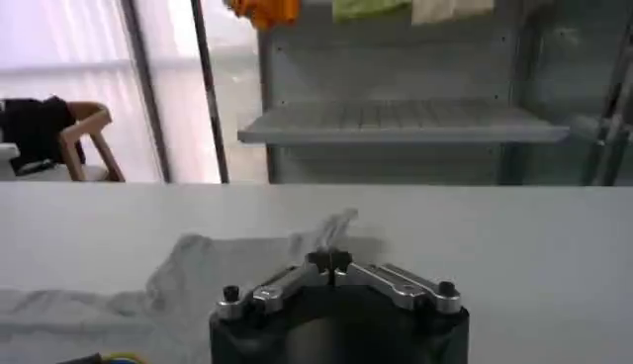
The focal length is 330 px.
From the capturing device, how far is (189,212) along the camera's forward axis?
0.373 metres

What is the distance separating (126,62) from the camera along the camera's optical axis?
161.8 centimetres

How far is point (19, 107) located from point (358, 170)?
153.8 centimetres

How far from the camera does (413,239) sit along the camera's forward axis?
30.0cm

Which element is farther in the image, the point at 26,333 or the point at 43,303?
the point at 43,303

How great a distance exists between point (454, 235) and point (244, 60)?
126.0cm

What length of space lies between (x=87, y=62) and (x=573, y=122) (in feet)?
6.811

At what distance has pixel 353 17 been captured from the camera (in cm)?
81.8

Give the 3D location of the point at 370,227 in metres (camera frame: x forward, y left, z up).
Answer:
(0.322, -0.049, -0.039)

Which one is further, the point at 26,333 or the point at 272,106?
the point at 272,106

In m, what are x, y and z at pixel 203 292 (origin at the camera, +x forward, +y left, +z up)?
(0.247, 0.089, -0.079)

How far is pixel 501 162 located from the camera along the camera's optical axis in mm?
1229

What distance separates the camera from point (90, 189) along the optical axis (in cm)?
45.2

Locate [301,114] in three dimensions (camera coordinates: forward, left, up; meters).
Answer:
(1.131, 0.066, 0.255)

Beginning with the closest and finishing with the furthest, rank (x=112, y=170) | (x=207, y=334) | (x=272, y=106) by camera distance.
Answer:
1. (x=207, y=334)
2. (x=272, y=106)
3. (x=112, y=170)

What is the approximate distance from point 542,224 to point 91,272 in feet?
1.353

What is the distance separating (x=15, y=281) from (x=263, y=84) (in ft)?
3.722

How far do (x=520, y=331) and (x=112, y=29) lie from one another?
6.451ft

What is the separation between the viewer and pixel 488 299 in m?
0.227

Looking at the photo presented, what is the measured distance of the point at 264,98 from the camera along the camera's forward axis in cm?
131.3

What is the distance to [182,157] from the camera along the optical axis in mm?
1755

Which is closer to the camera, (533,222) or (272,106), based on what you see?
(533,222)

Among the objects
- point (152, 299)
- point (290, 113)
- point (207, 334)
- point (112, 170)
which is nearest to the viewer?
point (207, 334)
